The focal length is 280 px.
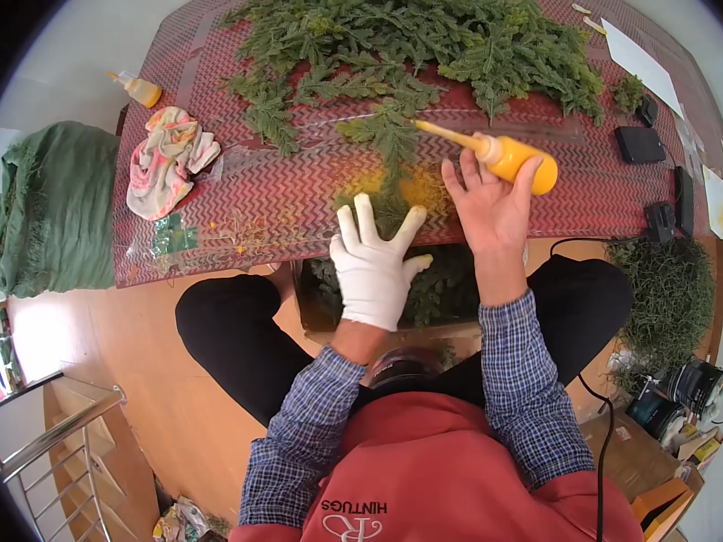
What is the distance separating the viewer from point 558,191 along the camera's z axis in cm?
35.1

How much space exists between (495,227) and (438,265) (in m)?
0.27

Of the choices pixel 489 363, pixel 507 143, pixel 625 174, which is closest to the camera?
pixel 507 143

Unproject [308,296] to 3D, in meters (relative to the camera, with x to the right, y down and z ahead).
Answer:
(-0.121, 0.057, 0.618)

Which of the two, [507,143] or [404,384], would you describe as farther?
[404,384]

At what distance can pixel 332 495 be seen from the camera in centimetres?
19.6

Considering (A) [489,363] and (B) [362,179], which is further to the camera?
(B) [362,179]

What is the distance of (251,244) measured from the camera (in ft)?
1.35

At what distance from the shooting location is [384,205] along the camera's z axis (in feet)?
1.20

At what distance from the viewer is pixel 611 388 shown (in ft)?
2.36

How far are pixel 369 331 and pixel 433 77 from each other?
40.3cm

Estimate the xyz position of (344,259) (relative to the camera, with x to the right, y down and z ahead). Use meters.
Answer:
(-0.021, -0.014, 0.350)

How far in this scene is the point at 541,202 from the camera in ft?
1.17

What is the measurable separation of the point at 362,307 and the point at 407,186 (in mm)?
179

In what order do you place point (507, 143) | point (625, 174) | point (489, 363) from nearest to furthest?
point (507, 143), point (489, 363), point (625, 174)

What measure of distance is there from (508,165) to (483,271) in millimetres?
121

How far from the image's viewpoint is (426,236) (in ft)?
1.25

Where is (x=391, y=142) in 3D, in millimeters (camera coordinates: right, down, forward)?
(37, -172, 339)

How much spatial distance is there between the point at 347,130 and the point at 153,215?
412 mm

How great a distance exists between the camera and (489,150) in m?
0.24

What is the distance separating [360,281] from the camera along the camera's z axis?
337 mm

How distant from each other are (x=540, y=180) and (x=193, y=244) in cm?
53.7

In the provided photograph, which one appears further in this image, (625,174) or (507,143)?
(625,174)
